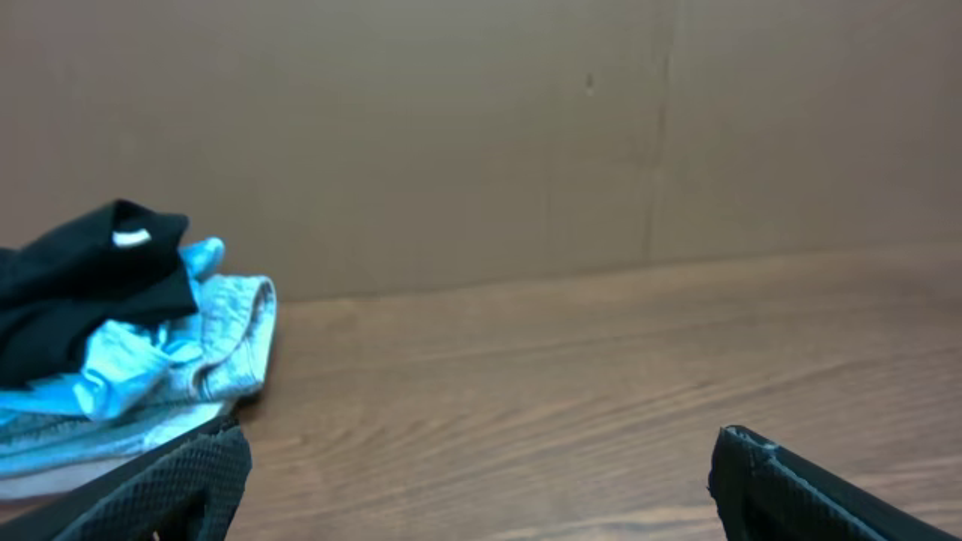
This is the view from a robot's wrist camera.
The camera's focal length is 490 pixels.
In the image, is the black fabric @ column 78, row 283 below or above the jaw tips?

Above.

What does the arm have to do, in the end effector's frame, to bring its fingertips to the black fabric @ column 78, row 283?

12.2 inches left, 3.9 inches down, 10.1 inches forward.

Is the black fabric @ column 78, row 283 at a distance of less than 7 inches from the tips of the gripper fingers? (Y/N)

N.

